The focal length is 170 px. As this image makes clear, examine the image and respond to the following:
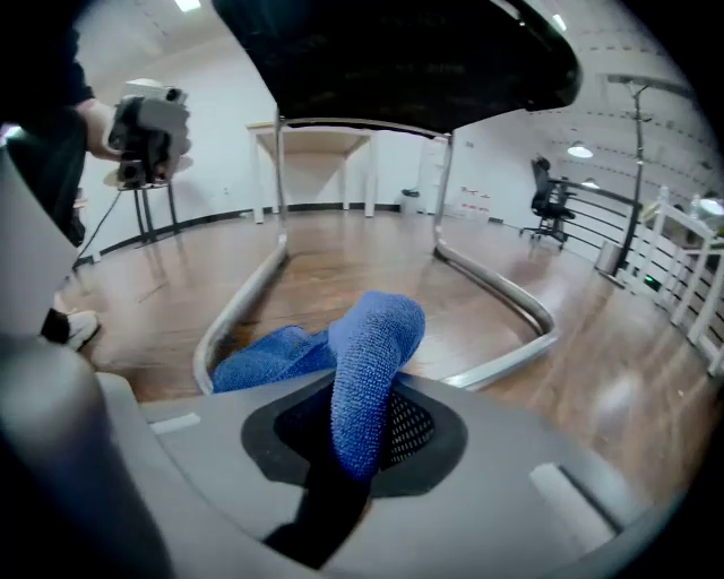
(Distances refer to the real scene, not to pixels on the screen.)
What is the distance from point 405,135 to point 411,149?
0.22m

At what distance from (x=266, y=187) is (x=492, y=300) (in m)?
2.40

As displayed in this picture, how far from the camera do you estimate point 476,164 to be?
237.2 centimetres

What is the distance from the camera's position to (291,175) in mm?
1804

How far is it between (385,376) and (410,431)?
0.102 feet

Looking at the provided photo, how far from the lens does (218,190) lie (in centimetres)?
157.3

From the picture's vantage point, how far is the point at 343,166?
6.345ft

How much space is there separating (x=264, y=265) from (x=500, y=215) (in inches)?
179.96

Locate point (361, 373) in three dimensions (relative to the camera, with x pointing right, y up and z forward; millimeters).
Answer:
(0, -43, 77)

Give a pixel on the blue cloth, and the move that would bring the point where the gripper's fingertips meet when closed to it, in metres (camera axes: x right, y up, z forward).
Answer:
(371, 352), offset (0.012, 0.020, -0.027)

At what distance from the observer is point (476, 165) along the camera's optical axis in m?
2.38

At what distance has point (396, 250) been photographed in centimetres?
54.5

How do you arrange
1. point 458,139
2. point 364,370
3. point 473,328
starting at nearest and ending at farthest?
1. point 364,370
2. point 473,328
3. point 458,139

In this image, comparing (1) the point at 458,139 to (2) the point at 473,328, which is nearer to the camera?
(2) the point at 473,328

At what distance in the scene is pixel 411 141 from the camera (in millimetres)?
1935

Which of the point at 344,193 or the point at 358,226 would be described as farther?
the point at 344,193

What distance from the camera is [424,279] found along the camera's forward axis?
1.170 ft

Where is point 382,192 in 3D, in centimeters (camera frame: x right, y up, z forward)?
(30.9, 127.9, 215.8)
